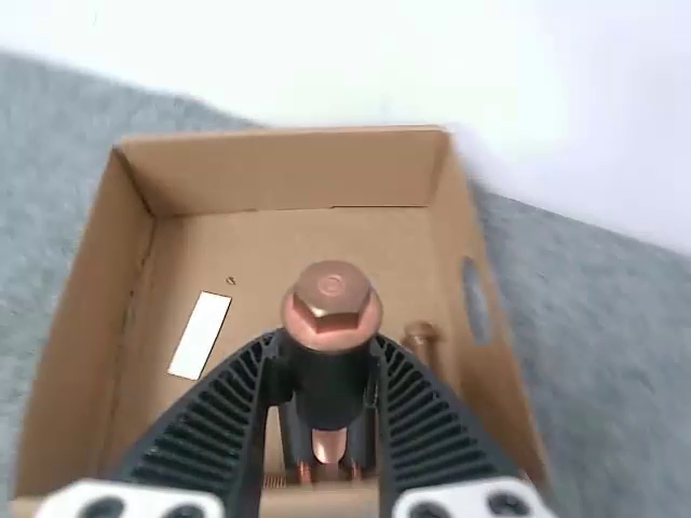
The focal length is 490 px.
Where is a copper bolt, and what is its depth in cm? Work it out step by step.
Pixel: (421, 339)
Edges: (406, 324), (437, 352)
Size in pixels = sqrt((437 - 406)^2 + (352 - 324)^2) = 42 px
True size ≈ 2.2 cm
Distance from the camera = focal length * true size / size in pixels = 490 * 2.2 / 42 = 25.7 cm
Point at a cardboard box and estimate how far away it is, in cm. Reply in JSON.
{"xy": [195, 210], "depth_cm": 31.6}
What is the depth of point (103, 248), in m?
0.25
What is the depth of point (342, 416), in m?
0.12
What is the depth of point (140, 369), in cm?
25.9
